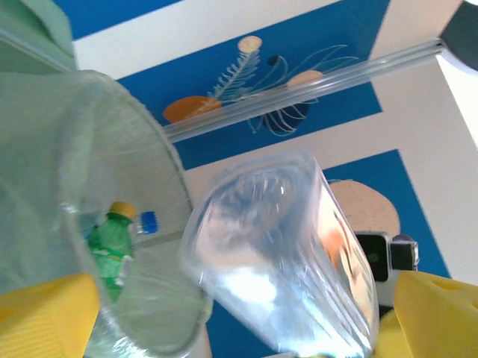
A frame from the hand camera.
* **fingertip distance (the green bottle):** 26.3 centimetres
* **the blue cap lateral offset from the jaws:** 12.6 centimetres left
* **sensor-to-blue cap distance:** 39.5 centimetres
